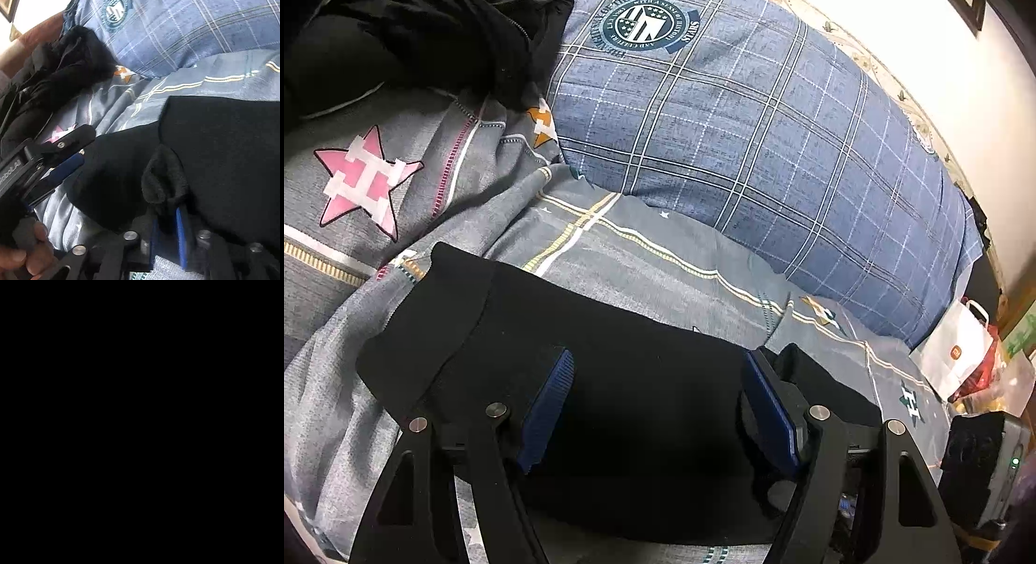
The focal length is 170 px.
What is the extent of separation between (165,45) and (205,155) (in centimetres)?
36.5

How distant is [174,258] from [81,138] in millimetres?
121

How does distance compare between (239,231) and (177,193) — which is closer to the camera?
(239,231)

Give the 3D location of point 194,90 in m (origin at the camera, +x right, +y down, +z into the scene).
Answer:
(0.082, -0.079, 0.243)

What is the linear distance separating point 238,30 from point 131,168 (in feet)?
1.14

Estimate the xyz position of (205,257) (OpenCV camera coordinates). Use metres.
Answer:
(0.027, 0.050, 0.054)

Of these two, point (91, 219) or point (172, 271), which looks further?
point (91, 219)

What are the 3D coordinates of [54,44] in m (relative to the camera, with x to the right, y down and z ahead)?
(-0.289, -0.319, 0.427)

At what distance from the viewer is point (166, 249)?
0.348ft

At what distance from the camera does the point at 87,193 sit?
21.1 cm

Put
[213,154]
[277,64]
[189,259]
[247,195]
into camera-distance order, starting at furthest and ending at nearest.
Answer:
1. [277,64]
2. [213,154]
3. [247,195]
4. [189,259]

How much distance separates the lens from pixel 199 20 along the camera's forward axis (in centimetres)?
28.6

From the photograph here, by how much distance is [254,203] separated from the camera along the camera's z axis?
76 mm

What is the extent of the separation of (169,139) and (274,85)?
148 millimetres

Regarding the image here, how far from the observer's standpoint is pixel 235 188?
0.291 ft

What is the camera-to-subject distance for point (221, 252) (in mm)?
53

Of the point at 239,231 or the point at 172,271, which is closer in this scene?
the point at 239,231

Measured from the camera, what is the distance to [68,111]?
16.26 inches

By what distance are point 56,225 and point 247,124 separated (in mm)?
317

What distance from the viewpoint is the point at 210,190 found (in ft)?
0.33

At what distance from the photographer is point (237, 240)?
7.5 centimetres

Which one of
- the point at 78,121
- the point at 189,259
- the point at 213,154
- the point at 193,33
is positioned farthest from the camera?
the point at 78,121

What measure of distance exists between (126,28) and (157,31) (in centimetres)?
10.8
